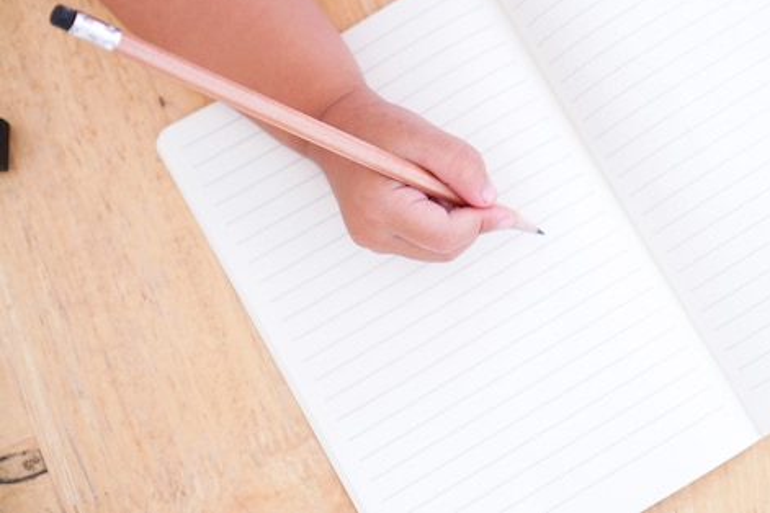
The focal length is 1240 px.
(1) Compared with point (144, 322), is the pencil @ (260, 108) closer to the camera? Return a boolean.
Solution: True
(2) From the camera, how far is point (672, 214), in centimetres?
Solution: 50.4 cm
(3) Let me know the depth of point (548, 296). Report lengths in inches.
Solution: 19.8 in
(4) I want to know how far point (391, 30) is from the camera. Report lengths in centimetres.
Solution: 52.0 cm
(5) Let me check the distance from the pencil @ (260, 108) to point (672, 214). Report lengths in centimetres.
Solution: 18.0 cm
